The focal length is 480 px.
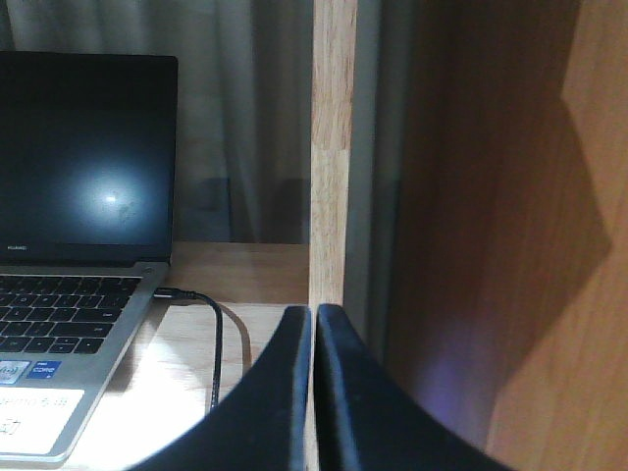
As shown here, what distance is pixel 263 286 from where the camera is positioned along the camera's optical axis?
1.659 feet

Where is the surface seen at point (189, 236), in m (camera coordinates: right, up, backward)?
(-0.165, -0.023, -0.653)

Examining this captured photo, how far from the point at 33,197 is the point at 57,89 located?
115 millimetres

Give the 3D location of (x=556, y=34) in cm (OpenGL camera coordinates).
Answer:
(16.9, 12.8, -33.8)

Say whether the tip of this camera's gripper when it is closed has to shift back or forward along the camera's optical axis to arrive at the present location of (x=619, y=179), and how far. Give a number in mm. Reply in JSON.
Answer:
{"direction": "forward", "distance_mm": 149}

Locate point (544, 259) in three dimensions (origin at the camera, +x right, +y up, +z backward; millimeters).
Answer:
(169, -29, -357)

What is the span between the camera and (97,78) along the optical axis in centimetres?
51.2

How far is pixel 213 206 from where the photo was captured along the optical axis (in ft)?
2.14

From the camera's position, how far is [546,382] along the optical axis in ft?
1.19

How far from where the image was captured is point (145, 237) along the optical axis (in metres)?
0.51

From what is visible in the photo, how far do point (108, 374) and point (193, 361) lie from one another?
6.4 centimetres

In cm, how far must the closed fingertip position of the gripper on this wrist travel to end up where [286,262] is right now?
43.9

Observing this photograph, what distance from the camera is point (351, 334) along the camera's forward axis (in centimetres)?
10.0

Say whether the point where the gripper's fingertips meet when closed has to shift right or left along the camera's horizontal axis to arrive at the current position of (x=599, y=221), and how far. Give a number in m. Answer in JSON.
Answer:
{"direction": "right", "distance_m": 0.178}

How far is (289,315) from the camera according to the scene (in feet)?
0.36

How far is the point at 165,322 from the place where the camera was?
44.1 cm

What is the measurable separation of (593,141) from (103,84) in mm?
455

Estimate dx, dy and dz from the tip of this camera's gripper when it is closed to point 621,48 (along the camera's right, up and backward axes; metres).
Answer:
(0.161, 0.120, -0.134)

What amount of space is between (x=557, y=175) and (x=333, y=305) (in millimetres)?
284

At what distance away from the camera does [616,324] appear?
0.972 ft

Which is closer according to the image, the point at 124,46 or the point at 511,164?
the point at 511,164

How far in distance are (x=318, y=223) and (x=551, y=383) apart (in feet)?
0.79

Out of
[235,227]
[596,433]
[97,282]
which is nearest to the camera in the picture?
[596,433]

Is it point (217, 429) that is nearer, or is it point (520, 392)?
point (217, 429)

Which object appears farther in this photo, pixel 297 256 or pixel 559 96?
pixel 297 256

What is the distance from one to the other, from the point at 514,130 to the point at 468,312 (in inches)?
7.33

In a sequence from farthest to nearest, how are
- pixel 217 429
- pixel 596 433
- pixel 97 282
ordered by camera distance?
1. pixel 97 282
2. pixel 596 433
3. pixel 217 429
